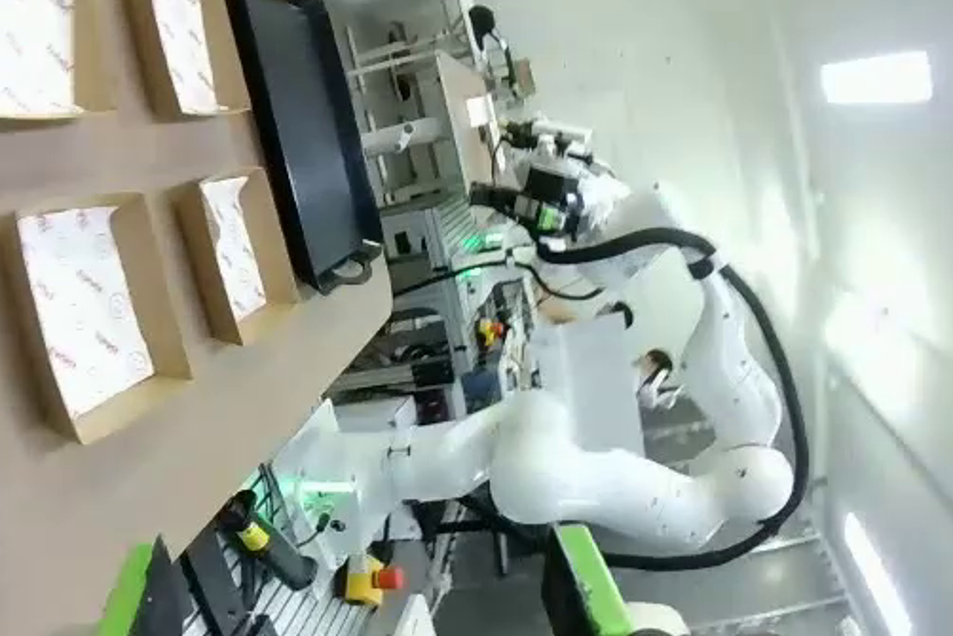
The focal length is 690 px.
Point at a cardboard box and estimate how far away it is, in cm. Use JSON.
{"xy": [196, 205], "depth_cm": 54.9}
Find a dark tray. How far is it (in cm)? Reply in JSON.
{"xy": [285, 31], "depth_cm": 81.6}
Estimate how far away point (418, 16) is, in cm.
388.5
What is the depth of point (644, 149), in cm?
426.4
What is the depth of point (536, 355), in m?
2.498
